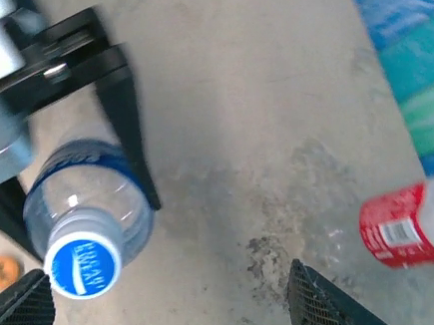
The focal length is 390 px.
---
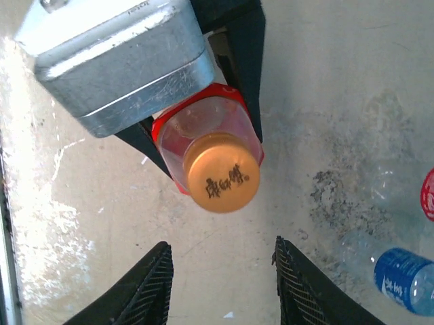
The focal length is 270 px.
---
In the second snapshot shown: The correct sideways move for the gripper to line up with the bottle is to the right.
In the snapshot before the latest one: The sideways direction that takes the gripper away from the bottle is right.
